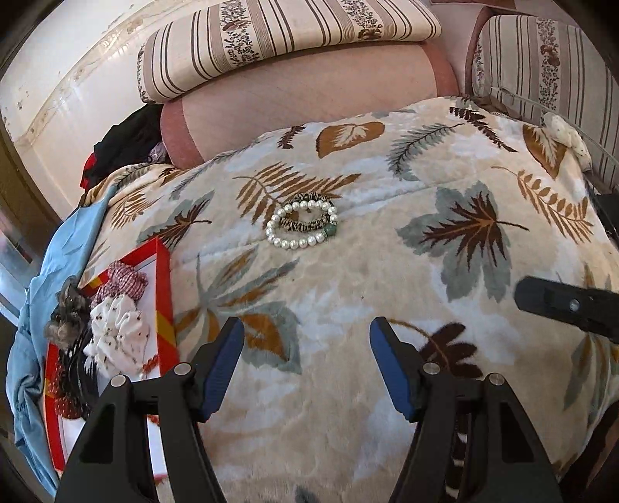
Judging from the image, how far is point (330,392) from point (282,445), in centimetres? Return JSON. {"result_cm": 5.0}
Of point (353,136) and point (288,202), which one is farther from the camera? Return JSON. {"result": "point (353,136)"}
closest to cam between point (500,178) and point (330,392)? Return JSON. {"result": "point (330,392)"}
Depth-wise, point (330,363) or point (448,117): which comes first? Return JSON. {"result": "point (330,363)"}
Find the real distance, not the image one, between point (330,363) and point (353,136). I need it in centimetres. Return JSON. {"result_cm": 35.4}
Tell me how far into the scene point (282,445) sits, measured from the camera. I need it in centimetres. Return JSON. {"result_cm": 11.9}
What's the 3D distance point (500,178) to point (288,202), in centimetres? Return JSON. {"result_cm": 28.3}
